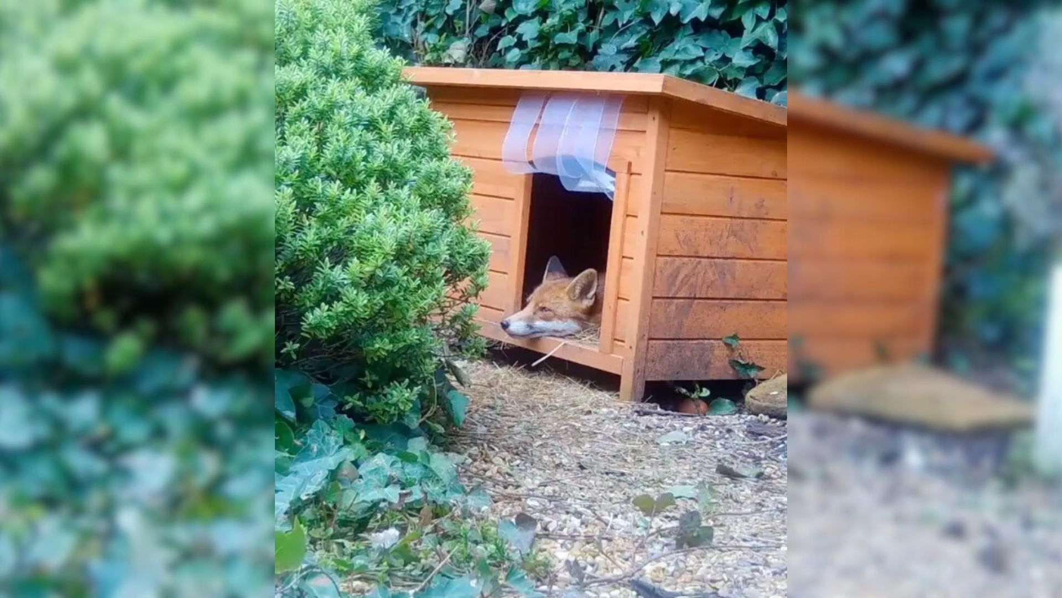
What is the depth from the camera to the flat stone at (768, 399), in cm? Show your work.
Edge pixels: (781, 373), (781, 418)
Real size parallel to the image plane ≈ 19.0 cm
Apparent size = 418 - 373 = 45 px
Focal length ≈ 890 px
Distance = focal length × real size / apparent size = 890 × 19.0 / 45 = 375.8 cm
